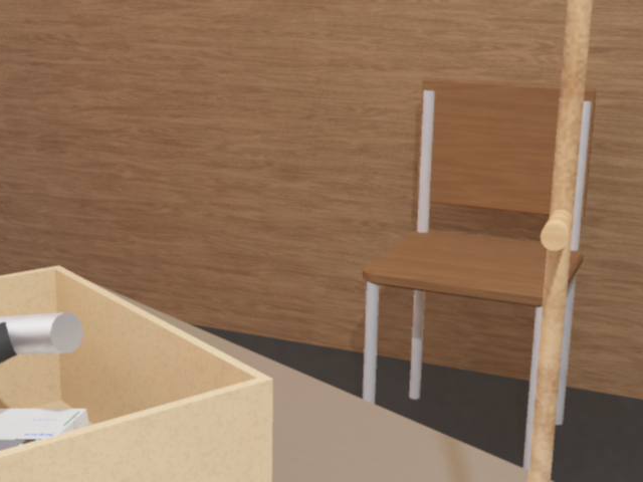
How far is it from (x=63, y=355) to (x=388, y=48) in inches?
81.35

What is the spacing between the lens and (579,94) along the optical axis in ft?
1.422

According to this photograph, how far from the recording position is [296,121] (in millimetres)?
2934

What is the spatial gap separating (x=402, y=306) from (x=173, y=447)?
2.381 meters

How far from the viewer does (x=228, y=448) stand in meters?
0.613

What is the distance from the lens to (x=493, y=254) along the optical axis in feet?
7.880

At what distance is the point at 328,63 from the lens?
2856 millimetres

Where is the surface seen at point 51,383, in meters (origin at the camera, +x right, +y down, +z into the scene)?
(-0.228, 0.120, 0.859)

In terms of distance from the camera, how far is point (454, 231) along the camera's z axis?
2829 millimetres

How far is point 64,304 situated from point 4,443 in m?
0.169

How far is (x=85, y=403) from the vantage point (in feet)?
2.721

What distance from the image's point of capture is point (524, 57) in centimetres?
264.4

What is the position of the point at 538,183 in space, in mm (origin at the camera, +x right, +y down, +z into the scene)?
(526, -140, 2458)

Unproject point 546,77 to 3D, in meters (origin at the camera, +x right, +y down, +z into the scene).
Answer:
(0.585, -0.426, 2.636)

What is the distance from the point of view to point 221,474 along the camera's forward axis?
2.013 ft
